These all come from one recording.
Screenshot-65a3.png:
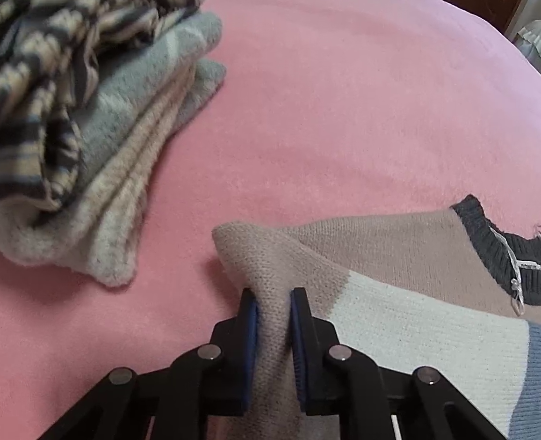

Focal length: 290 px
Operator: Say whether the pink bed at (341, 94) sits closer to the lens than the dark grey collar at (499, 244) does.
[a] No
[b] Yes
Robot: [a] No
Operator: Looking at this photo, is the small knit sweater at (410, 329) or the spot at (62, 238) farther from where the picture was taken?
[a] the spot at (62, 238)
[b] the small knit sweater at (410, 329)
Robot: [b] the small knit sweater at (410, 329)
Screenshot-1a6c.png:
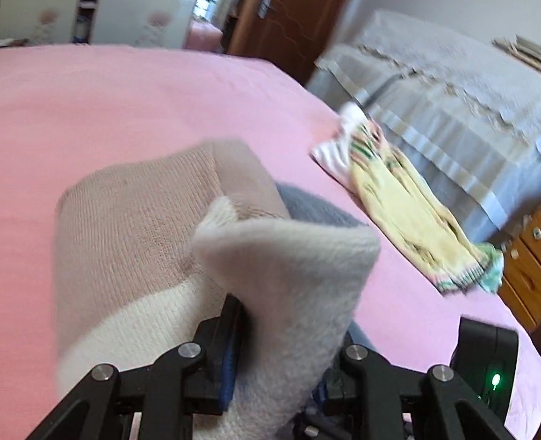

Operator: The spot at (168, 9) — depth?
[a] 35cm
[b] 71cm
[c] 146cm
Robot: [c] 146cm
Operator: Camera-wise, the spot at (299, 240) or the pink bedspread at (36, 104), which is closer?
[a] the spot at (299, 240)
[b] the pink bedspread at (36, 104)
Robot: [a] the spot at (299, 240)
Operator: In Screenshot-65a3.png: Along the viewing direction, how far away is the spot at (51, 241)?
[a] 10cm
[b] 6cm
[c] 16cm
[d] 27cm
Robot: [a] 10cm
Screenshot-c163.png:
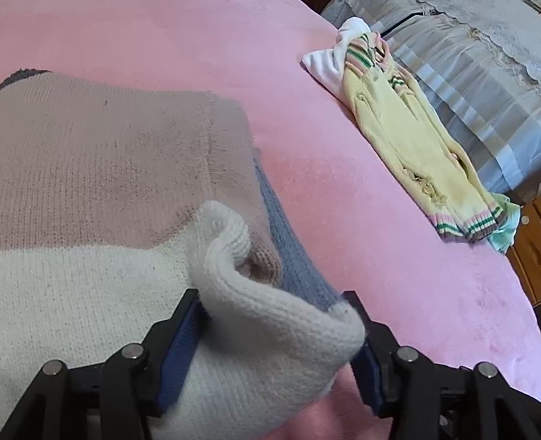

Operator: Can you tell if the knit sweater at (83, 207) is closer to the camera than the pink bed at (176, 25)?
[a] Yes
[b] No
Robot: [a] Yes
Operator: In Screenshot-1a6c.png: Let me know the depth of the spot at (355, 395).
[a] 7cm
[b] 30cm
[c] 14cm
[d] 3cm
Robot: [a] 7cm
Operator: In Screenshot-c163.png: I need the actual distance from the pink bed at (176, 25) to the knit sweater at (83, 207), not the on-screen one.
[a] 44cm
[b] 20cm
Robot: [a] 44cm
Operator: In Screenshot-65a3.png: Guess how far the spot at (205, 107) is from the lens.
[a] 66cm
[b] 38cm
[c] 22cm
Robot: [c] 22cm
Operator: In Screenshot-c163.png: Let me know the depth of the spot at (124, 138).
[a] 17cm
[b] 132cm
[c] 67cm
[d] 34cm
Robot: [a] 17cm
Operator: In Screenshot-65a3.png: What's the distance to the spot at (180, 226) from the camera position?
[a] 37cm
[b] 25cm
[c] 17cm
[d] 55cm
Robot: [c] 17cm
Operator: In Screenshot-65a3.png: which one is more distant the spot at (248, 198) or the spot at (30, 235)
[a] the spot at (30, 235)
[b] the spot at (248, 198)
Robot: [b] the spot at (248, 198)
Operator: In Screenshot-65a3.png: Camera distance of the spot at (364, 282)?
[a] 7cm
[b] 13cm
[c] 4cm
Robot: [b] 13cm
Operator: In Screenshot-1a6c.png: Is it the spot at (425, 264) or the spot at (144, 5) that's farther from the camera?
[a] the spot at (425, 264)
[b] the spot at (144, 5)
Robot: [b] the spot at (144, 5)
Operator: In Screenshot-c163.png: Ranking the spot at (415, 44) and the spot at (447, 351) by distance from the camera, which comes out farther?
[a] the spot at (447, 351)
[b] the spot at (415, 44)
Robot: [b] the spot at (415, 44)
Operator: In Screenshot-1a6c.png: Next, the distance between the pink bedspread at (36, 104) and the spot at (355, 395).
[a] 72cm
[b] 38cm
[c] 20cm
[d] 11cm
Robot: [a] 72cm
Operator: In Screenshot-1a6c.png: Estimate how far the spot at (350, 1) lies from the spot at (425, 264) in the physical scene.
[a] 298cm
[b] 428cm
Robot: [a] 298cm
